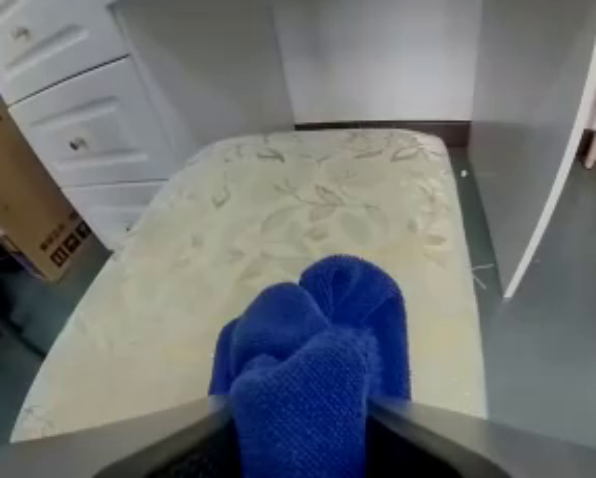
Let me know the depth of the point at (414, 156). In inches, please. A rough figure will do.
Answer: 8 inches
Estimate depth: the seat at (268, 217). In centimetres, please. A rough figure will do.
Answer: 20 centimetres
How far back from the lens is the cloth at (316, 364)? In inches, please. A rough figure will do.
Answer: 3 inches
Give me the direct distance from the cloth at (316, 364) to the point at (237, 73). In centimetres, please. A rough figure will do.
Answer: 71 centimetres
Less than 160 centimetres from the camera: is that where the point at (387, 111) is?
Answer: yep
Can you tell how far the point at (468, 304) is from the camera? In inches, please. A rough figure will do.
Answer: 5 inches
